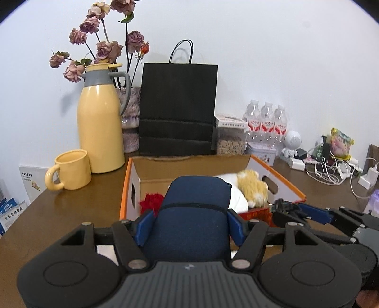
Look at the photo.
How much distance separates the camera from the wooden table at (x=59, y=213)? 0.293m
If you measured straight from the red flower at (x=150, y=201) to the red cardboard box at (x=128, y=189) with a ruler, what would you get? 0.051m
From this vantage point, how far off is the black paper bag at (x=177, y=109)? 0.552m
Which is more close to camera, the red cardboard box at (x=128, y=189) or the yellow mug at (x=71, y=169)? the red cardboard box
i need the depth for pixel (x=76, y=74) 0.389m
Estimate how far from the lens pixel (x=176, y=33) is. 0.519m
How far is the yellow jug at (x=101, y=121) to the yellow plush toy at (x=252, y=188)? 0.404m
